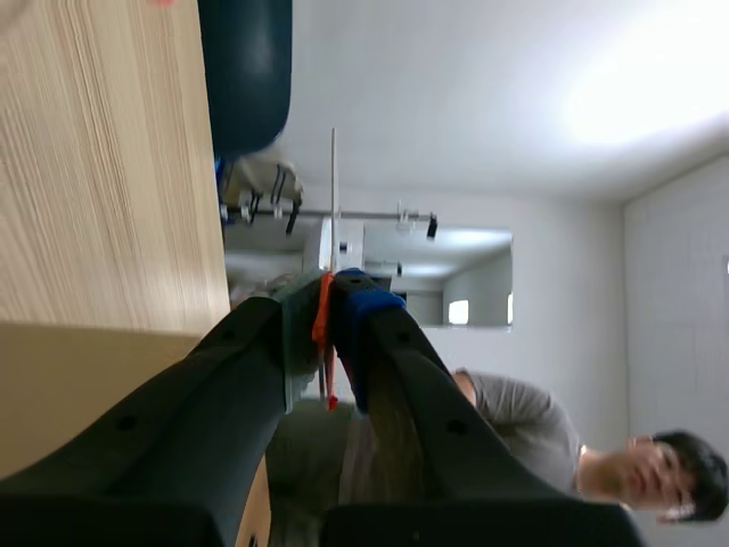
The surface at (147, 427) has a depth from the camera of 0.2 ft.
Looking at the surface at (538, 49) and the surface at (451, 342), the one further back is the surface at (451, 342).
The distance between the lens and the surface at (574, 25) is 4.1 ft.
